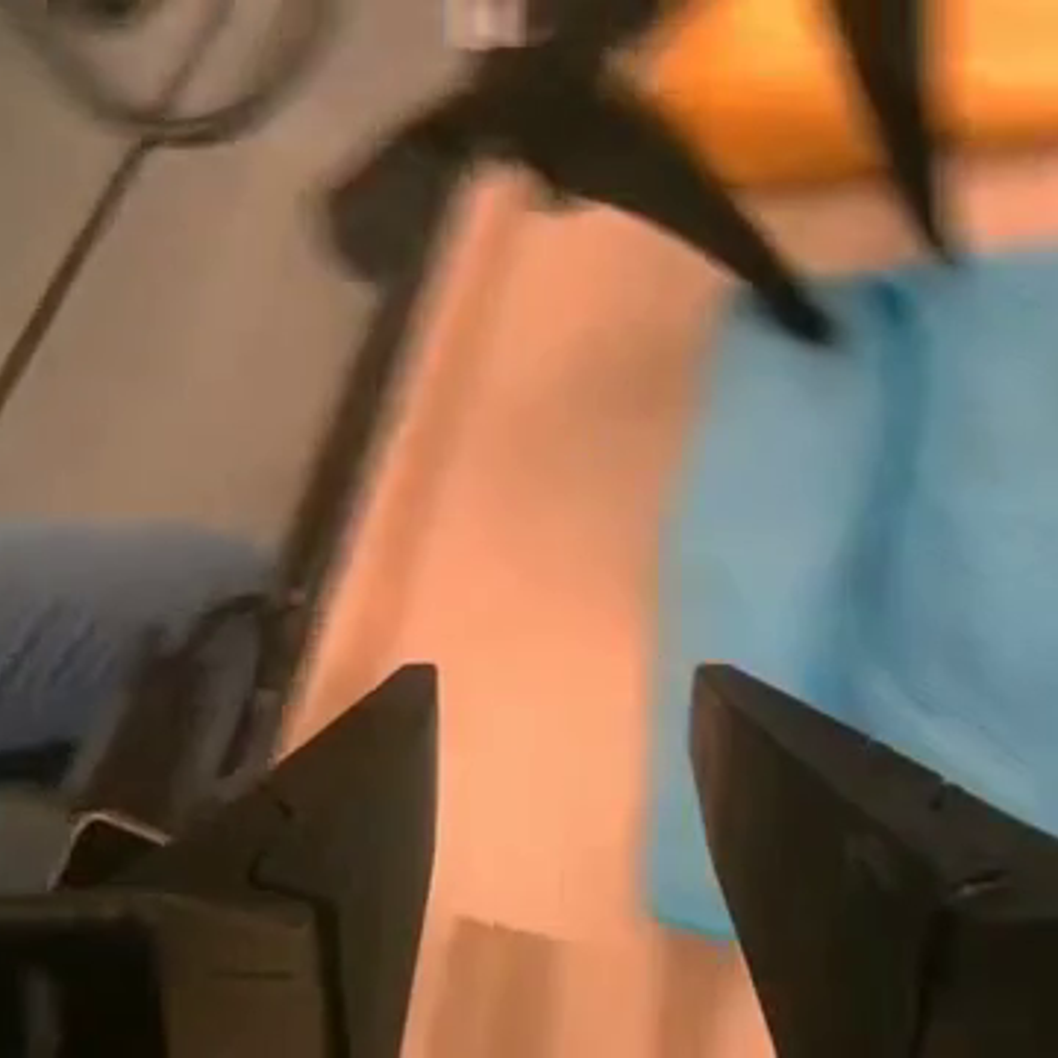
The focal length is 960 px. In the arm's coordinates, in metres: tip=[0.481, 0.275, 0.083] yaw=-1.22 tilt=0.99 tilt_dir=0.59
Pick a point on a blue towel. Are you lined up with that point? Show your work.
Blue towel: at (1041, 524)
Going straight down, the gripper lands at: (690, 886)
Gap right in the picture ≈ 0.079 m
Gap up in the picture ≈ 0.064 m
Picture right, in the arm's axes = (cos(yaw), sin(yaw)) = (cos(-1.22), sin(-1.22)) = (0.344, -0.939)
Picture up, in the arm's axes = (-sin(yaw), cos(yaw)) = (0.939, 0.344)
Move = gap right × picture right + gap up × picture up = 0.079 × (0.344, -0.939) + 0.064 × (0.939, 0.344) = (0.087, -0.052) m
New position = tip + move = (0.481, 0.275) + (0.087, -0.052) = (0.568, 0.223) m
Distance to move = √(0.087² + (-0.052)²) = 0.101 m
Lined up (within 0.02 m)? 0.101 ≥ 0.02, so no
